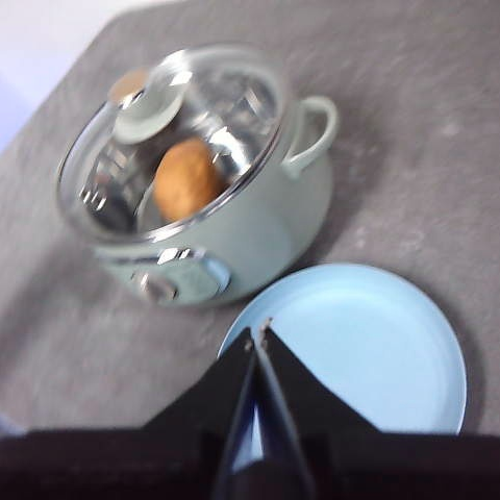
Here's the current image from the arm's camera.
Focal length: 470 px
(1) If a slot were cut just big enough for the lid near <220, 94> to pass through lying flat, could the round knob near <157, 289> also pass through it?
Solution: yes
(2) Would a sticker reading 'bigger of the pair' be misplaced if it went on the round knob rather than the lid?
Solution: yes
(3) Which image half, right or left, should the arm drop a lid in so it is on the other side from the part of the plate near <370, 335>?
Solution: left
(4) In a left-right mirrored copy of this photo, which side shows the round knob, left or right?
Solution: right
